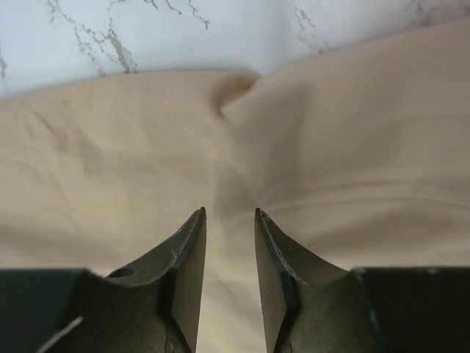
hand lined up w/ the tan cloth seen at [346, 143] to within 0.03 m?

no

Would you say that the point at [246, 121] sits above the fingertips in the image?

Yes.

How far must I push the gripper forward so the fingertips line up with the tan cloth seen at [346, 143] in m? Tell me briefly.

Close to 0.033 m.

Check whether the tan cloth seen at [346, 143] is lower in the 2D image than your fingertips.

No.

